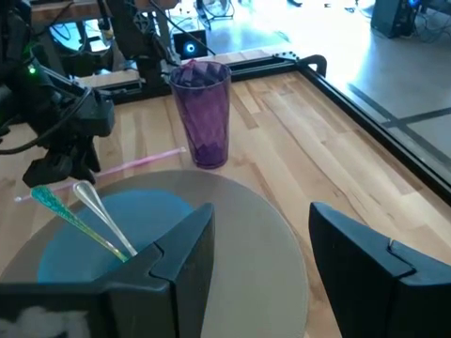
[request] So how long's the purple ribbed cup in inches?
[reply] ~6.4 inches.
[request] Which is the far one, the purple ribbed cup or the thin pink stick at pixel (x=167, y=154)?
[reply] The thin pink stick.
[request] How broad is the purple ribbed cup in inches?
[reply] ~2.8 inches.
